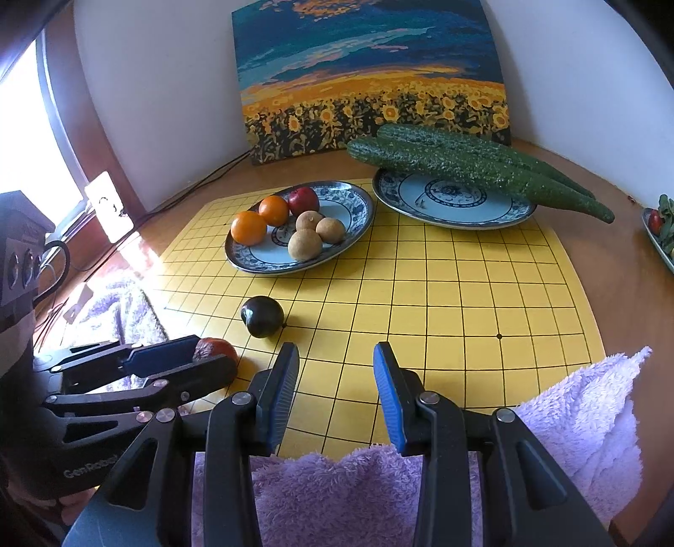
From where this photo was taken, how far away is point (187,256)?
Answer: Roughly 0.274 metres
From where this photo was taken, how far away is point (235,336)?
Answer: Roughly 0.177 metres
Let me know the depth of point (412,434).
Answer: Roughly 0.065 metres
